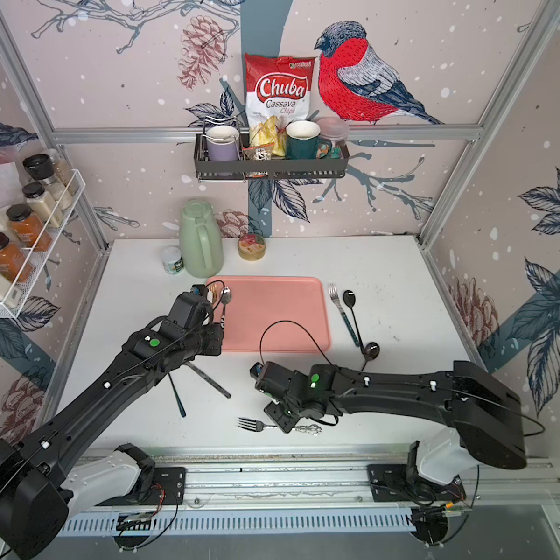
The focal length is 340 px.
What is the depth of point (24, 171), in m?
0.782
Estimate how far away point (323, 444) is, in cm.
80.9
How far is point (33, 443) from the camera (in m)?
0.414
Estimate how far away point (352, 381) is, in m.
0.554
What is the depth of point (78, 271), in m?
1.169
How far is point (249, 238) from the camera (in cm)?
121.1
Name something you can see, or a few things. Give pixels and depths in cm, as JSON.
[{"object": "clear acrylic spice rack", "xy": [25, 200], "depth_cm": 76.9}, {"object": "purple mug", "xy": [223, 140], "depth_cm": 80.8}, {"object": "round gold tin", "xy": [251, 247], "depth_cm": 117.3}, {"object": "dark green mug", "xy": [303, 141], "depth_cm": 81.0}, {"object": "dark lid spice jar", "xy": [39, 166], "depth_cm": 79.7}, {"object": "clear jar pink lid", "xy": [335, 129], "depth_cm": 86.3}]
